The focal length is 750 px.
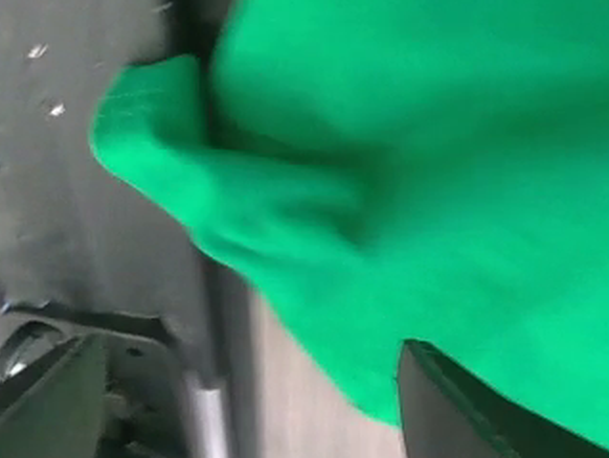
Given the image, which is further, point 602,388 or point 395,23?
point 602,388

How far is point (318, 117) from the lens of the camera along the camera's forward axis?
18.9cm

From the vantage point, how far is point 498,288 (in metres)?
0.218

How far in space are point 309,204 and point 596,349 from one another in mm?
105

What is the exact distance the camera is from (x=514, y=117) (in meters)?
0.177

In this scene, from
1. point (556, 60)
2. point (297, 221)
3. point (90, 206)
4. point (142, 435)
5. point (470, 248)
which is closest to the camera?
point (556, 60)

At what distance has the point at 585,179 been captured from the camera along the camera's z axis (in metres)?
0.185

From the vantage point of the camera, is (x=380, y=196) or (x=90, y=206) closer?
(x=380, y=196)

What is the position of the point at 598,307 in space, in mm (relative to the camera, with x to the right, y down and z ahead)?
(83, 22, 216)

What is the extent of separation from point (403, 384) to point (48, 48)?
0.404 ft

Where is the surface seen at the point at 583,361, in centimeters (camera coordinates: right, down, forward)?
(8.5, 4.1, 23.4)

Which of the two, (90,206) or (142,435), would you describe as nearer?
(90,206)

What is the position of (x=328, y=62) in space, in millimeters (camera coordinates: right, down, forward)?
(5, -39, 177)

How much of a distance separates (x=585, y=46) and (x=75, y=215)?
155mm

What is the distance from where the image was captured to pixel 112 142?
0.177 meters

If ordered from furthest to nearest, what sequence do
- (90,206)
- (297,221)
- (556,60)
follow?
1. (90,206)
2. (297,221)
3. (556,60)

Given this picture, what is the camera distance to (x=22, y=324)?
0.290 meters

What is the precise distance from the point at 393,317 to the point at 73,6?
0.128 m

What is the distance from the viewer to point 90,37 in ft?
0.613

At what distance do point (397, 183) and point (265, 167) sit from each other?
36 millimetres

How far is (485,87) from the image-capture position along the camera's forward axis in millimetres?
173

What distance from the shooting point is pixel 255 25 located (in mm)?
175
